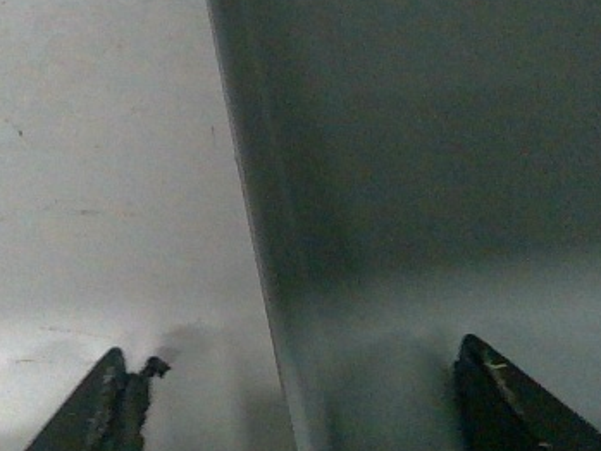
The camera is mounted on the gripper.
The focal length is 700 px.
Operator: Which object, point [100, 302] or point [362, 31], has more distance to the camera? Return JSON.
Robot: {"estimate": "point [362, 31]"}
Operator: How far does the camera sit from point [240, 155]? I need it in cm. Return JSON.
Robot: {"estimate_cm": 12.3}
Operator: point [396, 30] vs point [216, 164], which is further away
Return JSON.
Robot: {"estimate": "point [396, 30]"}
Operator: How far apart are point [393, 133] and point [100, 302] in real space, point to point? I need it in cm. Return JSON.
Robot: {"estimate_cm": 6.3}
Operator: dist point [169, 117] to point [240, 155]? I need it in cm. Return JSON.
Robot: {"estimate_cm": 1.6}
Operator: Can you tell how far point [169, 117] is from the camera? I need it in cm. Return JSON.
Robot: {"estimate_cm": 12.7}
